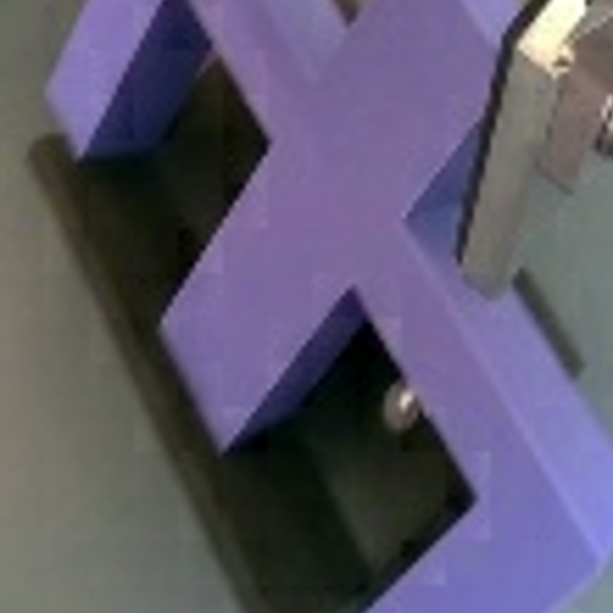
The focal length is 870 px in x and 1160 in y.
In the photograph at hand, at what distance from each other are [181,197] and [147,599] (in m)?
0.086

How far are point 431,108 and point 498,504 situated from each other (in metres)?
0.060

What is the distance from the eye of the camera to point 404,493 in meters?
0.236

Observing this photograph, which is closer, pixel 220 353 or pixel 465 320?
pixel 465 320

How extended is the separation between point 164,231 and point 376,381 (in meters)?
0.067

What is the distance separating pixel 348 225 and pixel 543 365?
0.047 meters

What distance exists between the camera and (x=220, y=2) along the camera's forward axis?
0.657 feet

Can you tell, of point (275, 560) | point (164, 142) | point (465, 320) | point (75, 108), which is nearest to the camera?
point (465, 320)

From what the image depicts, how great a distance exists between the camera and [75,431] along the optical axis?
0.250 metres

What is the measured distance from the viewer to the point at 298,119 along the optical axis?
192 millimetres

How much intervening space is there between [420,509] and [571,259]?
7.0 centimetres

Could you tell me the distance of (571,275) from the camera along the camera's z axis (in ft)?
0.828

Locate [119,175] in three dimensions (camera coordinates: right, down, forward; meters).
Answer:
(-0.053, -0.028, 0.242)

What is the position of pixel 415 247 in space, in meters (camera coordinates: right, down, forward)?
(0.022, -0.009, 0.180)

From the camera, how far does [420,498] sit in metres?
0.236

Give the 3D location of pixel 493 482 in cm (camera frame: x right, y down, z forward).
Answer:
(3.7, 2.6, 17.7)

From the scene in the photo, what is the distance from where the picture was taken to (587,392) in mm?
246

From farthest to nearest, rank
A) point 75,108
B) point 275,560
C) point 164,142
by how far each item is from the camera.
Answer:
point 164,142 > point 75,108 > point 275,560

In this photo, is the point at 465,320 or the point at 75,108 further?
the point at 75,108

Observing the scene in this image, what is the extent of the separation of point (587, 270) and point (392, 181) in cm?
9.6

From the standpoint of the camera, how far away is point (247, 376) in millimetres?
209

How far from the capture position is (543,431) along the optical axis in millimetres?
176

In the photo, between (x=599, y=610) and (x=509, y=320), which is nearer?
(x=509, y=320)
